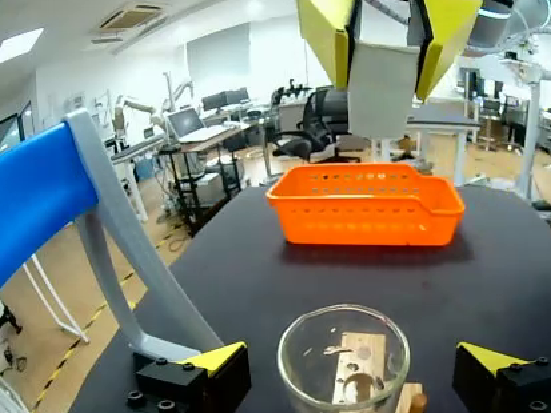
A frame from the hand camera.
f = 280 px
The spot at (276, 76) is more remote from the camera than the spot at (448, 313) by 4.9 meters.
The estimated depth of the spot at (516, 69) from the camera is 1.4 meters.
Of the spot at (443, 121) and the spot at (224, 44), the more remote from the camera is the spot at (224, 44).
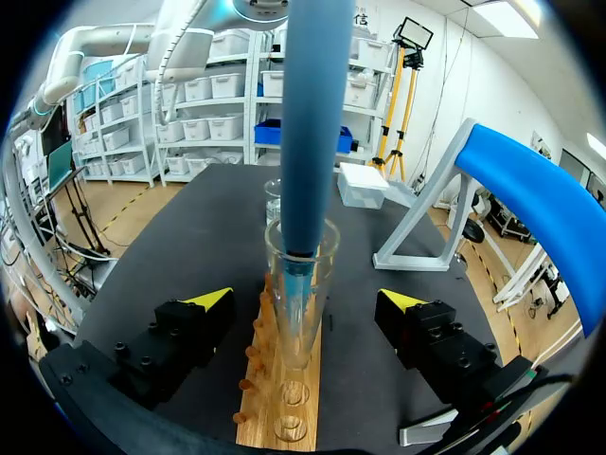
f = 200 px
The spot at (235, 79) is more remote from the camera than the spot at (246, 353) by 1.2 meters.
The estimated depth of the spot at (338, 351) from the camera is 0.2 meters.
Of the spot at (189, 130) and the spot at (367, 85), the more remote from the camera is the spot at (189, 130).
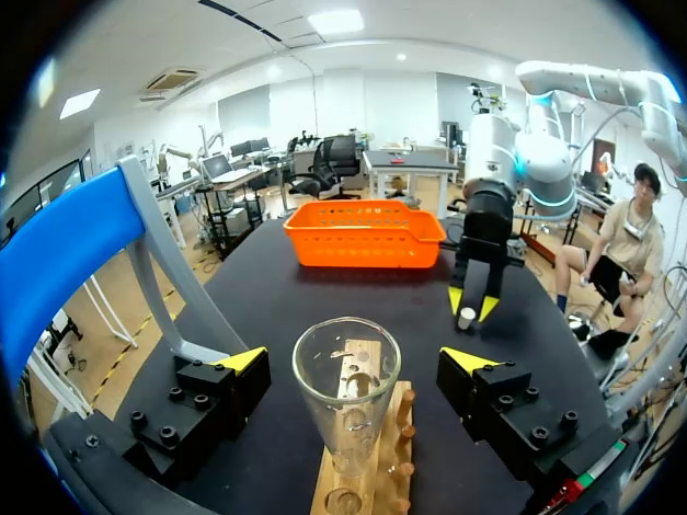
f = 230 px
The estimated depth of the spot at (441, 278) from the camera is 0.4 meters.
Of the spot at (240, 142) and the spot at (425, 168), the more remote from the camera is the spot at (240, 142).
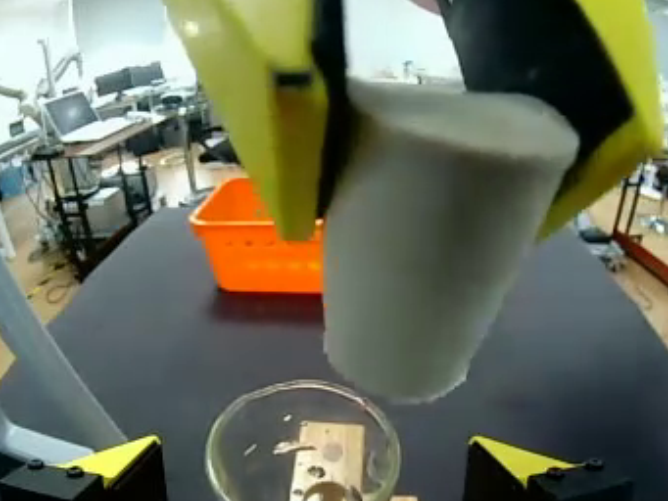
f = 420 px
The estimated depth of the spot at (53, 102) from the camera is 1.7 meters.
Of the spot at (177, 106) and the spot at (104, 91), the more remote from the camera is the spot at (104, 91).
